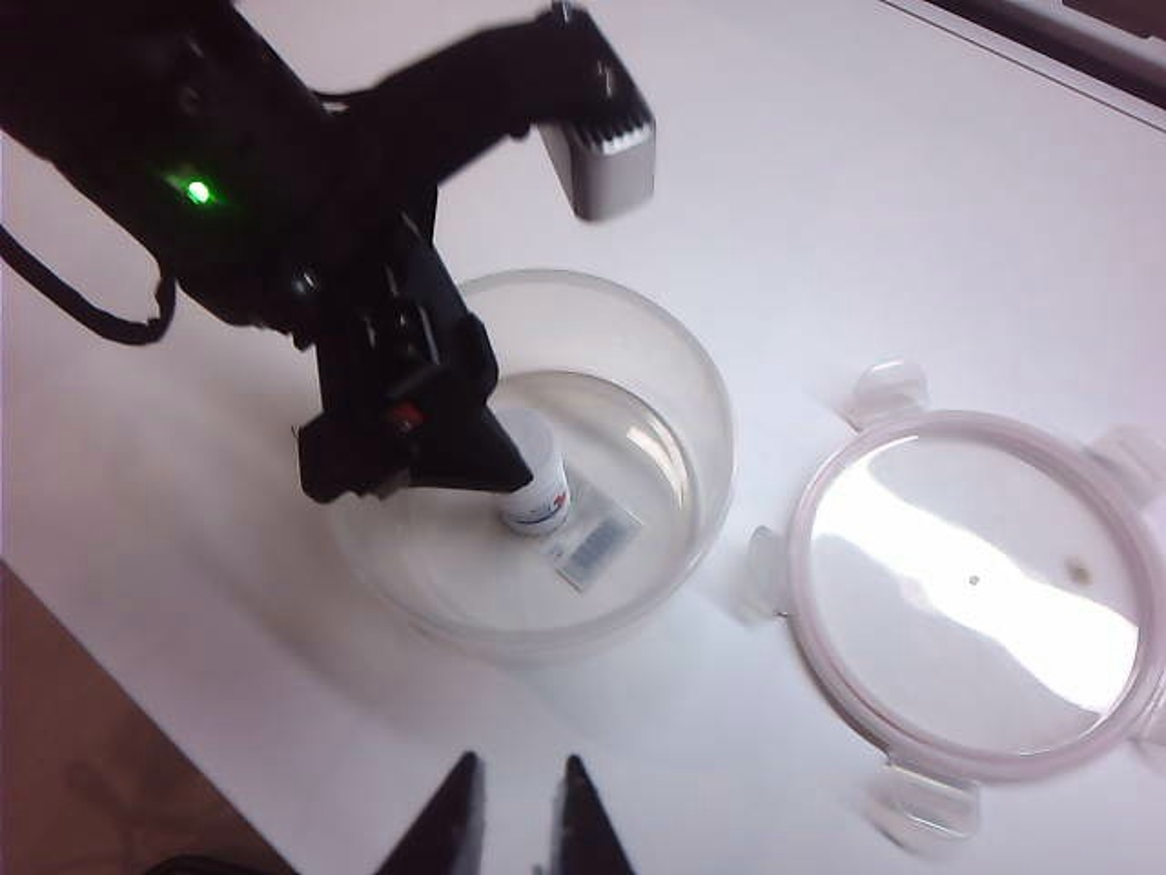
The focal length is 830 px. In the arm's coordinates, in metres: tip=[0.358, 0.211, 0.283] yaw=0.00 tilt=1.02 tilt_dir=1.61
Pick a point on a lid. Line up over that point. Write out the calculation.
Lid: at (982, 591)
Going straight down, the gripper lands at: (615, 827)
Gap right in the picture ≈ 0.153 m
Gap up in the picture ≈ 0.092 m
Picture right, in the arm's axes = (cos(yaw), sin(yaw)) = (cos(0.00), sin(0.00)) = (1.000, 0.000)
Picture up, in the arm's axes = (-sin(yaw), cos(yaw)) = (0.000, 1.000)
Move = gap right × picture right + gap up × picture up = 0.153 × (1.000, 0.000) + 0.092 × (0.000, 1.000) = (0.153, 0.092) m
Target = tip + move = (0.358, 0.211) + (0.153, 0.092) = (0.511, 0.303) m
Distance to move = √(0.153² + 0.092²) = 0.179 m
Lined up before the move (within 0.02 m)? 0.179 ≥ 0.02, so no
